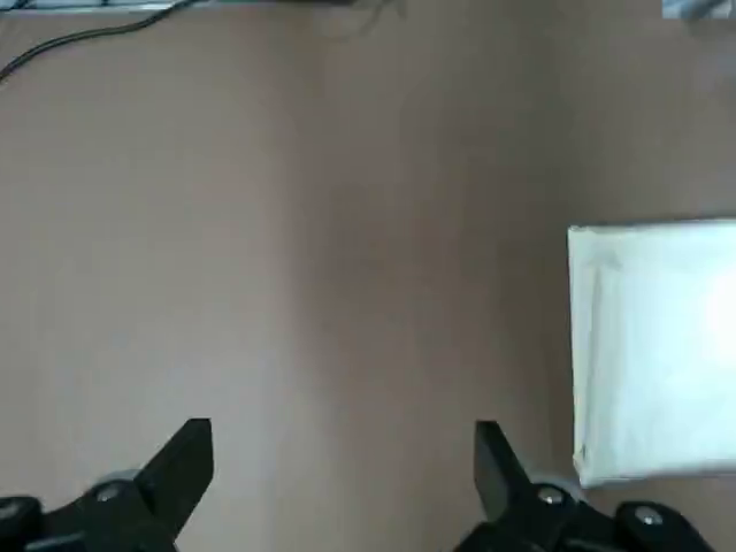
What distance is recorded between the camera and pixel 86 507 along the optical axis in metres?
0.09

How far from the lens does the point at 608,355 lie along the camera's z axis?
0.45 meters

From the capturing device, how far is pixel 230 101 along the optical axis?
396 mm

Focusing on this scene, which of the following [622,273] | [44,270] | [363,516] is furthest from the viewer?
[622,273]

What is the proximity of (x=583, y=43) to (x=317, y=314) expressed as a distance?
375 mm

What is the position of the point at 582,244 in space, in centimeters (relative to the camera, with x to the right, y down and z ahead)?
(21.0, -3.8, 43.9)

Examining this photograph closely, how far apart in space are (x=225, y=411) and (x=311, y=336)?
0.10 meters

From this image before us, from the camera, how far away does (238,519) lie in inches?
15.79

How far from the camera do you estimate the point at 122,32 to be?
38.7 centimetres

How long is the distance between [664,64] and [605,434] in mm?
381

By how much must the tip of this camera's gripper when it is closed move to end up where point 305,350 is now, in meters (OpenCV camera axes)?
(-0.050, 0.011, 0.250)

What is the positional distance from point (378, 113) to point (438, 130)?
5.9cm

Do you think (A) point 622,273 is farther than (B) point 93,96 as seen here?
Yes

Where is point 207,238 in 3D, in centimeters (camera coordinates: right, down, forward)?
(-14.3, -3.9, 39.3)

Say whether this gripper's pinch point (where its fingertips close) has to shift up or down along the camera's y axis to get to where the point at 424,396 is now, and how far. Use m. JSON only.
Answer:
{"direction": "down", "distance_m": 0.057}

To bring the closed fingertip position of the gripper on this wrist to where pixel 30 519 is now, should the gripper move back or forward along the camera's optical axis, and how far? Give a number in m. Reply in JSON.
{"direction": "back", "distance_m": 0.064}

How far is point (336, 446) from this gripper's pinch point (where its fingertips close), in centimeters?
27.6

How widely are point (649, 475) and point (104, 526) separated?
526 mm

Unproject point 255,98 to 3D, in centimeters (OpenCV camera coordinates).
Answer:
(-10.2, -16.5, 39.9)

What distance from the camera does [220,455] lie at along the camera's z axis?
1.306 feet

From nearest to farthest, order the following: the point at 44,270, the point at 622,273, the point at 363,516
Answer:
the point at 44,270
the point at 363,516
the point at 622,273

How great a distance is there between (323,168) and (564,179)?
235 mm

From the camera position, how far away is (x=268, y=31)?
0.40m

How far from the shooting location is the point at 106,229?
0.38 m

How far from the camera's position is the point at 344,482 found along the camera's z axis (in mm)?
413

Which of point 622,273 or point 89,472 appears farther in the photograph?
point 622,273
